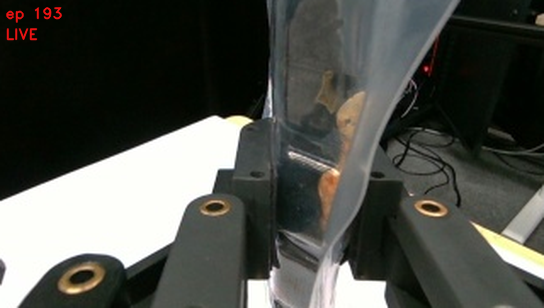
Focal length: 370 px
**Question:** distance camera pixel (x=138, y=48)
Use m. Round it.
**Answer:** 1.3 metres

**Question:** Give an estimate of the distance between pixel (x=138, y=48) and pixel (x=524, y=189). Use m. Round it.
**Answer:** 1.7 metres

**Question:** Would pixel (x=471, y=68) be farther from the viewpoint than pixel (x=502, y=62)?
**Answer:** Yes

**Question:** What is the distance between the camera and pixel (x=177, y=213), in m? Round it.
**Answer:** 0.4 metres

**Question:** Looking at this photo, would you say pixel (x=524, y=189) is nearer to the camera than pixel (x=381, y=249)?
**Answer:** No

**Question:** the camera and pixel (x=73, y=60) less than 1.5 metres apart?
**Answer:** Yes

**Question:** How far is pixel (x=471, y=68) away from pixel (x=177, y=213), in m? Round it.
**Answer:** 1.6 metres

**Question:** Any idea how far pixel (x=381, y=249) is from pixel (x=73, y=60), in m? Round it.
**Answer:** 1.3 metres

